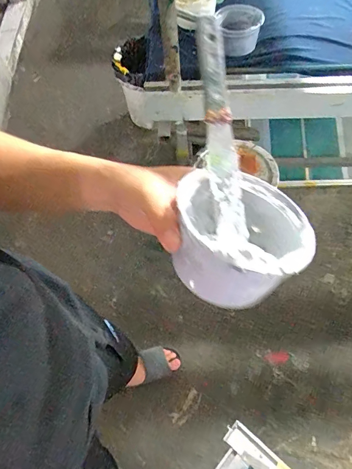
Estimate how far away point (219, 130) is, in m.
0.326
